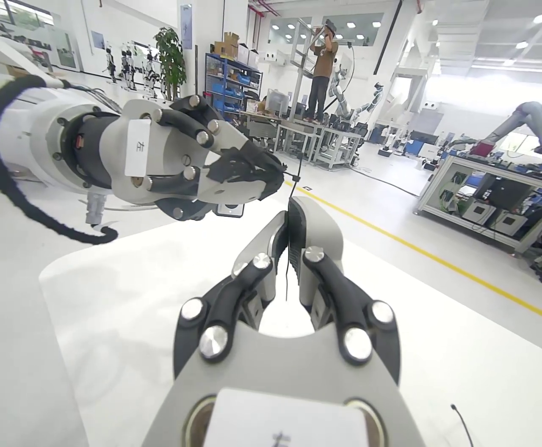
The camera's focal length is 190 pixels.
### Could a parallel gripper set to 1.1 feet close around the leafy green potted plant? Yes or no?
no

